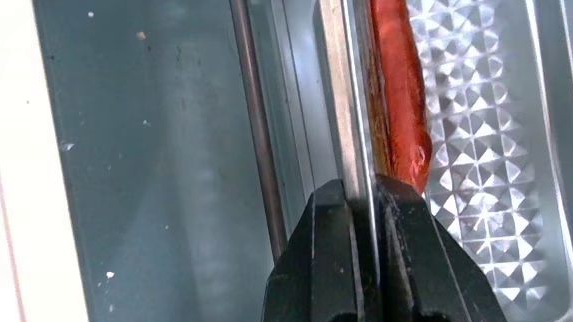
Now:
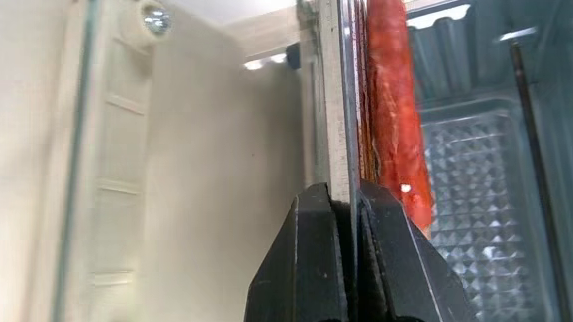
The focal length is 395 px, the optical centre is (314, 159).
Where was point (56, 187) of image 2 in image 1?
out of view
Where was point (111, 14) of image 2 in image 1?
out of view
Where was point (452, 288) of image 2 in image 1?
on the gripper
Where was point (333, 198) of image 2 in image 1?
on the gripper
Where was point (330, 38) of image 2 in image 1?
moved
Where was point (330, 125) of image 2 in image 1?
moved
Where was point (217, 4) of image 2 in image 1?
out of view
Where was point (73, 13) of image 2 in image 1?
out of view
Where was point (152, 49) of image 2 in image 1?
out of view
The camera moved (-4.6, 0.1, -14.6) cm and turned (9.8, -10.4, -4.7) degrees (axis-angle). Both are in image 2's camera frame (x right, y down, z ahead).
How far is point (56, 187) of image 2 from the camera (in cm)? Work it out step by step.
Match in image 1: out of view, so can't triangulate
Depth ≈ 13.1 cm
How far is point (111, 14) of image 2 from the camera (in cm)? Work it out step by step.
Match in image 1: out of view, so can't triangulate
Depth ≈ 16.8 cm
